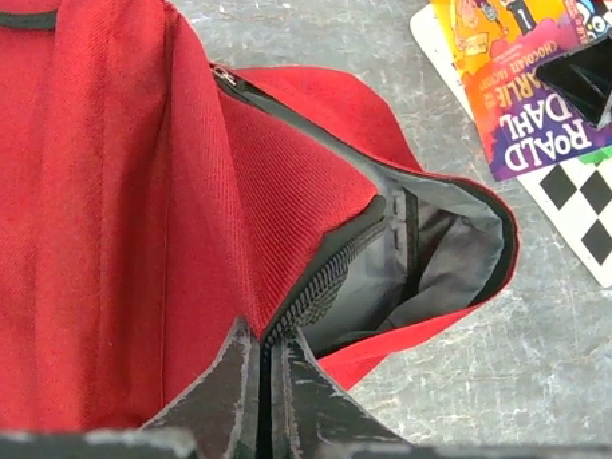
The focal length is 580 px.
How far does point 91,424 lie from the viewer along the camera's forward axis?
0.263 meters

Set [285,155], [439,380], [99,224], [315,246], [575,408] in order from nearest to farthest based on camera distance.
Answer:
[315,246]
[285,155]
[99,224]
[439,380]
[575,408]

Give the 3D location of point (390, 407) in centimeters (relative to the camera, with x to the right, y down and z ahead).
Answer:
(7.2, 15.3, 49.5)

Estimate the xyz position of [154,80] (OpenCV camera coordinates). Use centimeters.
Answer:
(-7.4, -7.3, 28.3)

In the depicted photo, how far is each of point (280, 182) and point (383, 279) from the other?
32.4 cm

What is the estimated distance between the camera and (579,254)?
23.57 inches

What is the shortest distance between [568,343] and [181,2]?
1.573 feet

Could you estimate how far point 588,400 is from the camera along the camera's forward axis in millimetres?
579

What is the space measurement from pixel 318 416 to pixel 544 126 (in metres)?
0.486

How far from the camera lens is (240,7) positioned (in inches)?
19.52

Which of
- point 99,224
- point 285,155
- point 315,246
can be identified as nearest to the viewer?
point 315,246

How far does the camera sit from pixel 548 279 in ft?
1.905

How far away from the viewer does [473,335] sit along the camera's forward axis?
0.538m

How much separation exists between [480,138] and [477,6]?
0.392ft

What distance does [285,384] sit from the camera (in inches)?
3.75

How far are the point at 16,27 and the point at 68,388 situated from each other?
0.627 feet

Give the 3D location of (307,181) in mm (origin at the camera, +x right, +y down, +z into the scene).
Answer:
(0, -13, 154)

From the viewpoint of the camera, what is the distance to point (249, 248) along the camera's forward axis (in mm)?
142

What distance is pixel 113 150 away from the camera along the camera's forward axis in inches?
10.89

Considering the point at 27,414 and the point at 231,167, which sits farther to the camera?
the point at 27,414

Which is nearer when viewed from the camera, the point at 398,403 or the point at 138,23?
the point at 138,23

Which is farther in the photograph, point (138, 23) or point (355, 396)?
point (355, 396)

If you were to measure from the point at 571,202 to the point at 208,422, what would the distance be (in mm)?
599
